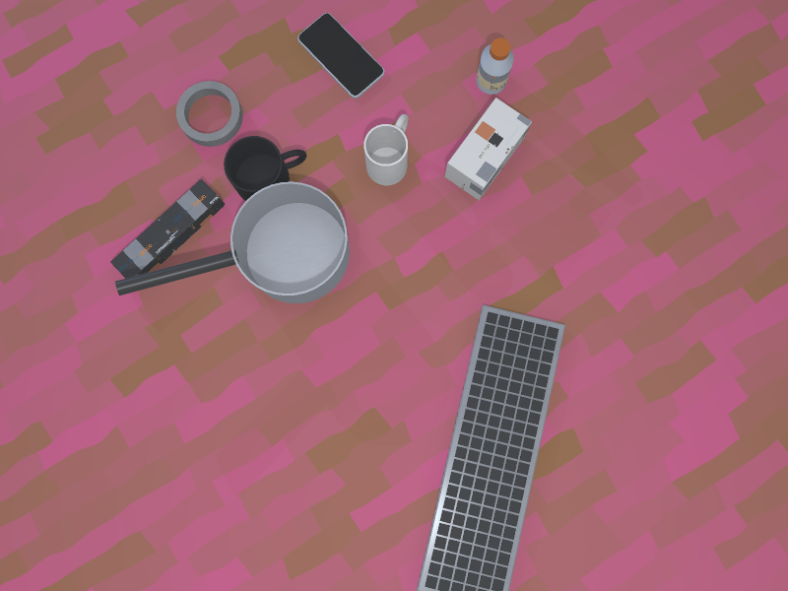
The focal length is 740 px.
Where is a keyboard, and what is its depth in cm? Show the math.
Location: (492, 454)
Edges: (449, 447), (533, 467)
Apparent span = √((533 − 449)² + (467 − 447)²) = 86 px
True span ≈ 12.8 cm
Distance = focal length × true span ÷ apparent span = 740 × 12.8 ÷ 86 = 110.1 cm
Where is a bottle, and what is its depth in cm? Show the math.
Location: (494, 66)
Edges: (480, 62), (510, 69)
Apparent span = √((510 − 480)² + (69 − 62)²) = 31 px
True span ≈ 4.8 cm
Distance = focal length × true span ÷ apparent span = 740 × 4.8 ÷ 31 = 114.6 cm
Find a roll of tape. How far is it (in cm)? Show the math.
Location: (198, 94)
Edges: (195, 85), (224, 143)
Apparent span = √((224 − 195)² + (143 − 85)²) = 65 px
True span ≈ 10.7 cm
Distance = focal length × true span ÷ apparent span = 740 × 10.7 ÷ 65 = 121.8 cm
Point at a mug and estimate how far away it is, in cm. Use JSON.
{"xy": [258, 164], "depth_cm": 118.7}
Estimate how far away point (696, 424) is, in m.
1.123
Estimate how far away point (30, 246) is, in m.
1.171
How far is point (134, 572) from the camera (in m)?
1.093
